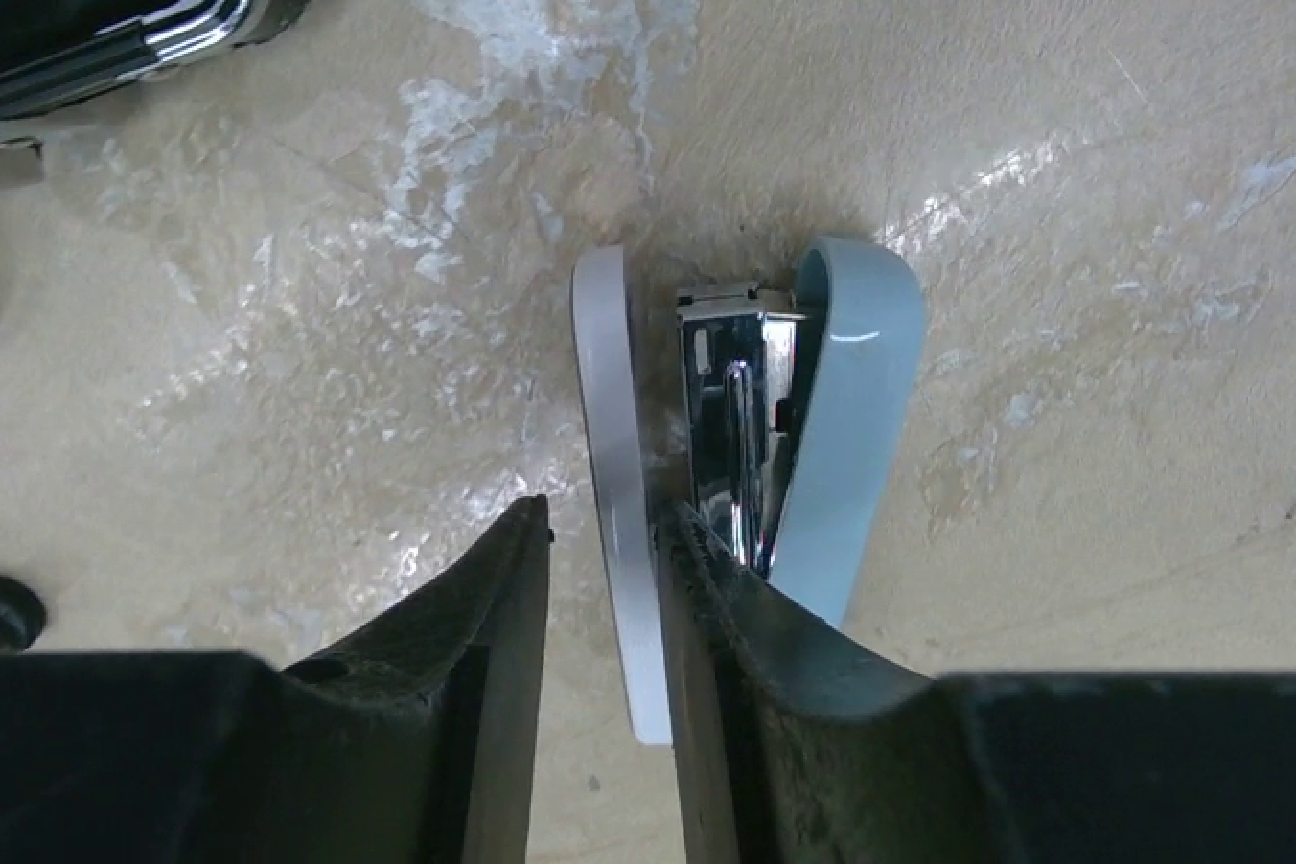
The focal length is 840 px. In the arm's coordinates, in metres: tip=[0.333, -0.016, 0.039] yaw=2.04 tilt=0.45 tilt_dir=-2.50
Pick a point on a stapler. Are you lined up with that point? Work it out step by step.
Stapler: pixel (856, 386)
Where the gripper would land: (598, 554)
Offset right in the picture ≈ 0.041 m
Offset up in the picture ≈ 0.036 m
Picture right, in the arm's axes = (cos(yaw), sin(yaw)) = (cos(2.04), sin(2.04)) = (-0.452, 0.892)
Picture up, in the arm's axes = (-sin(yaw), cos(yaw)) = (-0.892, -0.452)
Move = offset right * picture right + offset up * picture up = 0.041 * (-0.452, 0.892) + 0.036 * (-0.892, -0.452) = (-0.051, 0.020) m
Goal = tip + move = (0.333, -0.016) + (-0.051, 0.020) = (0.282, 0.004) m
Length of the move = sqrt((-0.051)^2 + 0.020^2) = 0.055 m
Lined up (within 0.02 m)? 0.055 >= 0.02, so no
